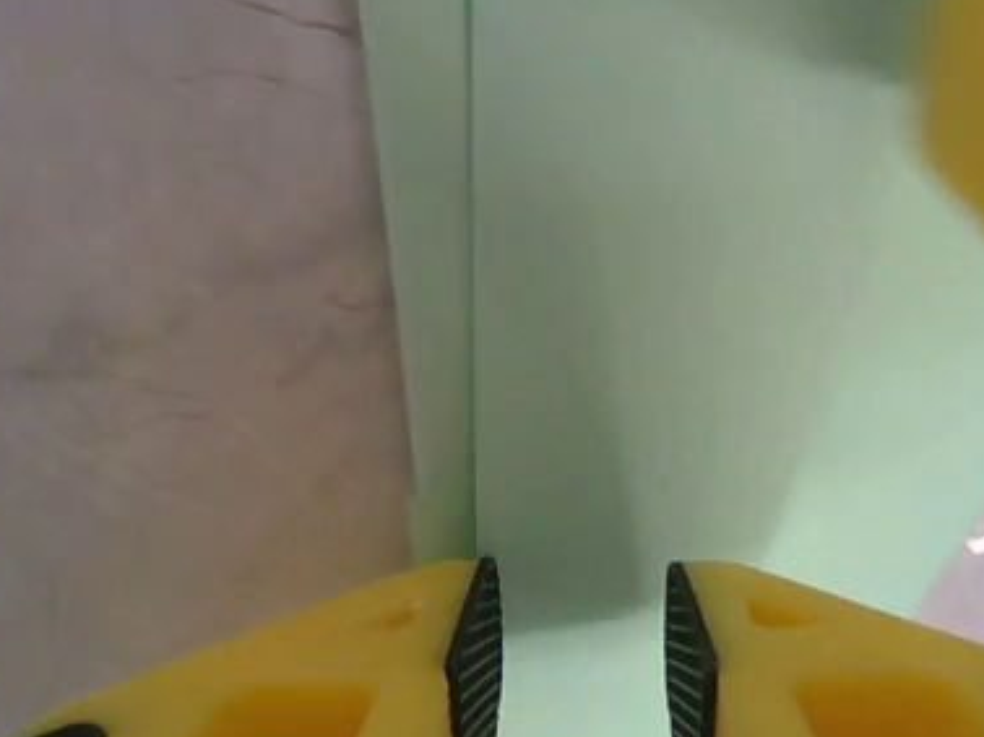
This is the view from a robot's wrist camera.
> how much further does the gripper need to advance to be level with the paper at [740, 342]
1.9 centimeters.
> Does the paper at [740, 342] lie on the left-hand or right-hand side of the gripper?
Right.
